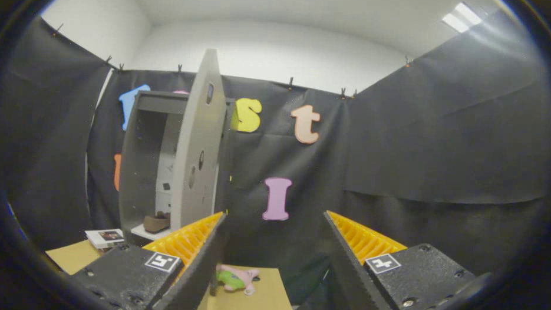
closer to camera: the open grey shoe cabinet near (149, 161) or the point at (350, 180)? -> The open grey shoe cabinet near (149, 161)
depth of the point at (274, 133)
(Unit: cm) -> About 104.1 cm
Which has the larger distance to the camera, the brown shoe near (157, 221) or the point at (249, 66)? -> The point at (249, 66)
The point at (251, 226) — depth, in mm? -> About 998 mm
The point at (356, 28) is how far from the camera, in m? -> About 1.344 m
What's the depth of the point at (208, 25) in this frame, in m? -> About 1.325 m
